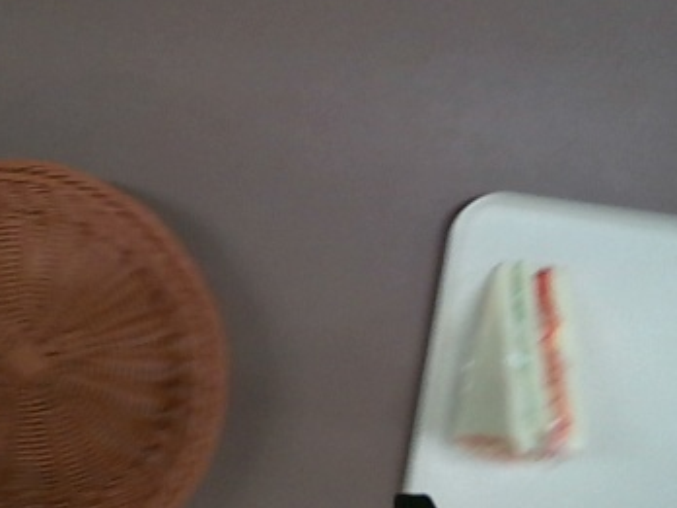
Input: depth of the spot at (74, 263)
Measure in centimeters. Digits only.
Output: 53.8
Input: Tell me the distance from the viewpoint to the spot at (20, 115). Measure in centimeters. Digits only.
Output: 53.8
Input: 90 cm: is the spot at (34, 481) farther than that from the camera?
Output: No
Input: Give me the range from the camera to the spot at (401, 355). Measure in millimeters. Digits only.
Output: 574
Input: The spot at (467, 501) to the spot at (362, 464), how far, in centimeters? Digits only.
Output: 8.4
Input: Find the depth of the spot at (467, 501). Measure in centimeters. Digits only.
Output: 58.5
